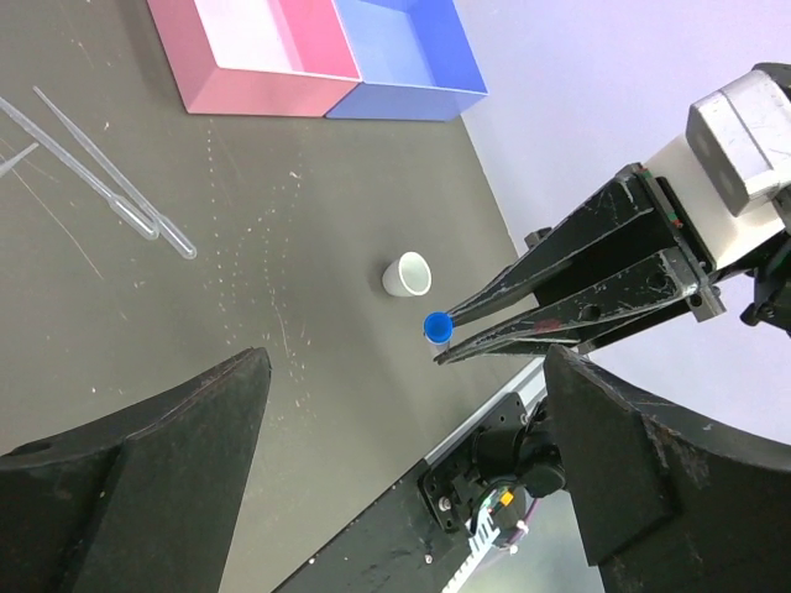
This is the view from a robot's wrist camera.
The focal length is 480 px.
Versus the blue cap at pixel <438, 326>, is the pink bin at pixel <213, 46> further right or further left in the image?
Answer: left
Does the white round cup at pixel <408, 277> measure less than 100 mm in width? Yes or no?
Answer: yes
Which way along the image's horizontal axis does the white round cup at pixel <408, 277> need to go to meet the pink bin at pixel <213, 46>? Reply with left or right.
Answer: left
Measured from the camera, is the blue bin at pixel <410, 46> closer or farther than the blue cap at pixel <438, 326>?
Answer: farther
With the blue bin at pixel <410, 46> as the goal, is the required motion of the pink bin at pixel <213, 46> to the left or to the right in the image?
Answer: right
To get to the blue bin at pixel <410, 46>, what vertical direction in the photo does the blue cap at pixel <438, 326> need to move in?
Answer: up
